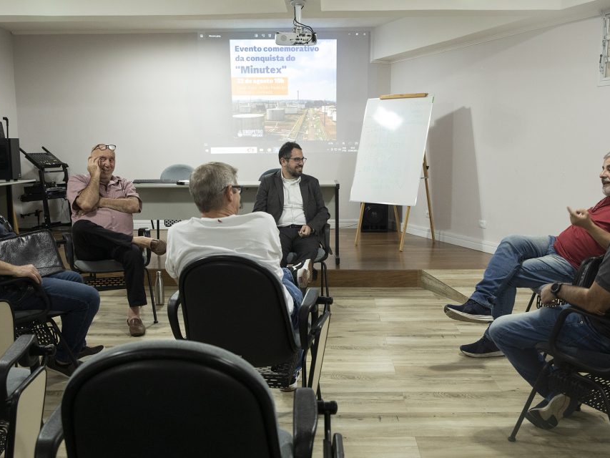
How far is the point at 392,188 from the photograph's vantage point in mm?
5712

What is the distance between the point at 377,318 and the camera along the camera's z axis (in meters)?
3.89

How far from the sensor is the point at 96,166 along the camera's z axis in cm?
358

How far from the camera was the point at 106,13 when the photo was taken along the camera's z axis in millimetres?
4855

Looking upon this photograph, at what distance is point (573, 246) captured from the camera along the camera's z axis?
2.90 metres

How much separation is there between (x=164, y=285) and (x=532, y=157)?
3711mm

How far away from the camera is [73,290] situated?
9.04ft

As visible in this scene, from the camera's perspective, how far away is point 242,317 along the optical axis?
190cm

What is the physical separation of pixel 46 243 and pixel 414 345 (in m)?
2.23

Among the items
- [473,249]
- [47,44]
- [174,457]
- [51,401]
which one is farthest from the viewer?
[47,44]

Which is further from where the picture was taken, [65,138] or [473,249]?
[65,138]

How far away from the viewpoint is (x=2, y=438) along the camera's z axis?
61.8 inches

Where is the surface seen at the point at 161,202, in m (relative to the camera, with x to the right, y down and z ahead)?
(-1.43, -0.27, 5.25)

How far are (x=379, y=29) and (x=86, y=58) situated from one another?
3.92 meters

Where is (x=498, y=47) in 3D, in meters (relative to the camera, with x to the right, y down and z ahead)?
(1.98, -1.86, 5.43)

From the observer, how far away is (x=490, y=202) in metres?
5.65

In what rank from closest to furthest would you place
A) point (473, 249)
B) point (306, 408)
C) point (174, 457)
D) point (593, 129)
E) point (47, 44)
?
point (174, 457)
point (306, 408)
point (593, 129)
point (473, 249)
point (47, 44)

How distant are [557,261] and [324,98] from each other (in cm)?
476

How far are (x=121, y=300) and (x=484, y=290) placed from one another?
2.94 m

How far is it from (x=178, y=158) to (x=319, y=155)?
1945 millimetres

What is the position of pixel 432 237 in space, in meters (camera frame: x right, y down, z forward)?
(1.52, 0.10, 6.30)

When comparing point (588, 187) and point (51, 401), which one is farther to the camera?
point (588, 187)
